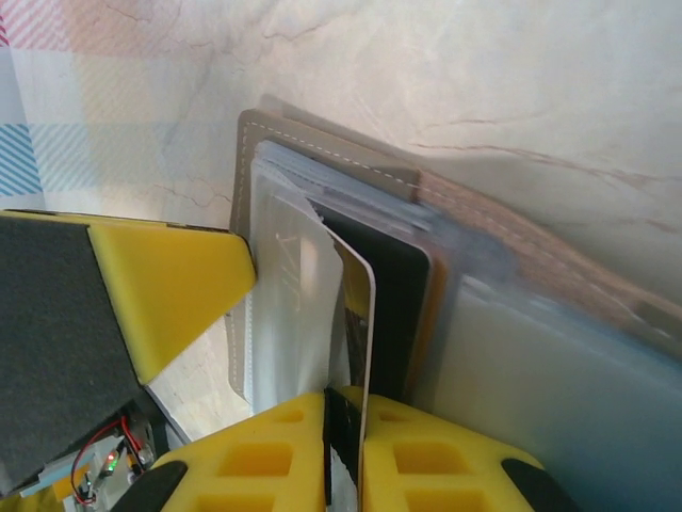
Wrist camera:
- How much extra depth does point <53, 16> have over the black card at pixel <383, 304>? Use meters. Roughly is fine. Reply in plain English.
- The depth of point <53, 16> minus the depth of the black card at pixel <383, 304> comes out to 0.18m.
- What distance separates the pale card at pixel <359, 301> from the camera? Use meters. Roughly is fine. Reply in plain English.
- The camera's distance to the pale card at pixel <359, 301> comes out to 0.09m.
- Camera-to-point <205, 50> range? Use meters. Roughly is fine. Reply in plain English.
- Relative to the camera, point <205, 50> sits at a depth of 0.14m.
- distance camera point <50, 348>
Use meters. Roughly is fine. Reply in plain English.
- In camera coordinates, point <50, 348> has a depth of 0.08m.
